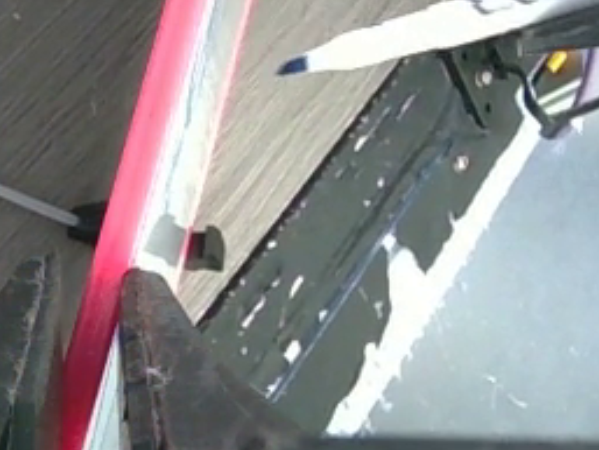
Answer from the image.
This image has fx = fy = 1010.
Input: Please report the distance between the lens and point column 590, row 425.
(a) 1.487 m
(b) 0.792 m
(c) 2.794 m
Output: b
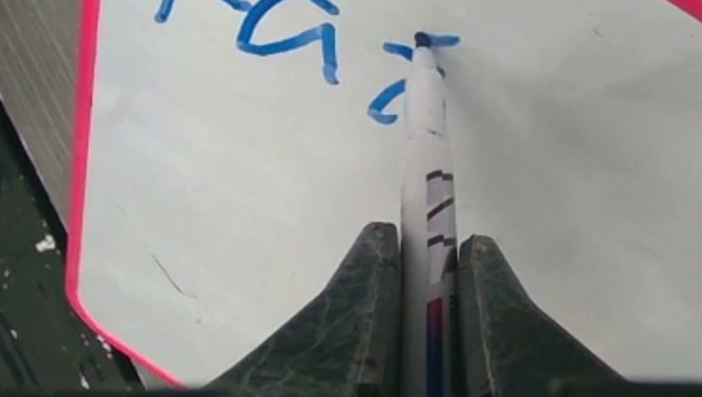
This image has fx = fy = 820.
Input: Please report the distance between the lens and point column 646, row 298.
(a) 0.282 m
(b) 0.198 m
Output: b
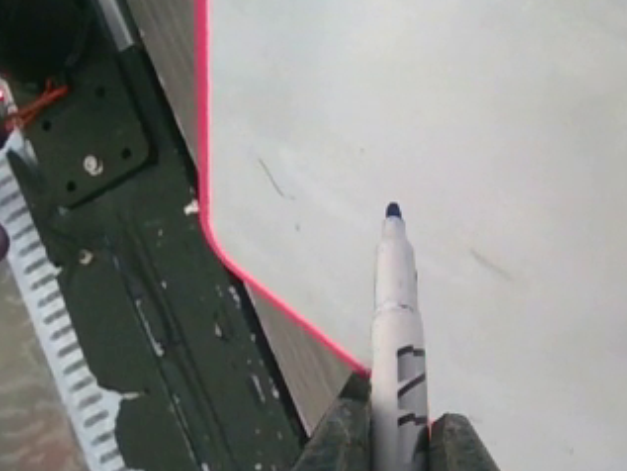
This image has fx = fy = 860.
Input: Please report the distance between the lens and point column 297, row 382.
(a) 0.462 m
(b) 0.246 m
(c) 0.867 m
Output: a
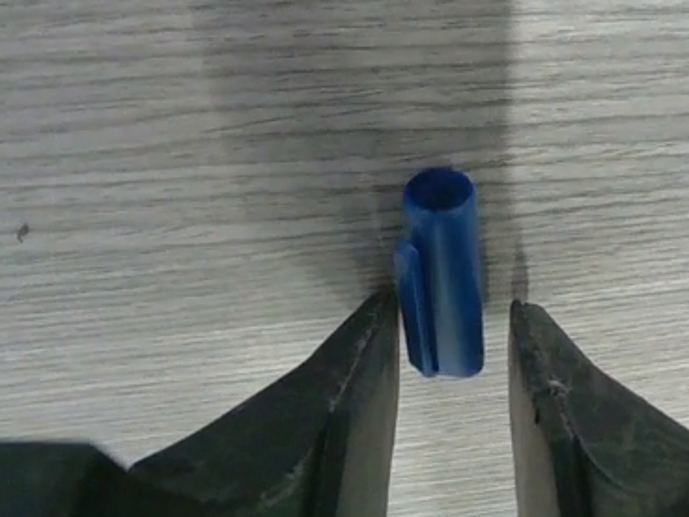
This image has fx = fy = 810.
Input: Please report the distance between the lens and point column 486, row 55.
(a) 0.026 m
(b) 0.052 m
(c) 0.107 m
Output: c
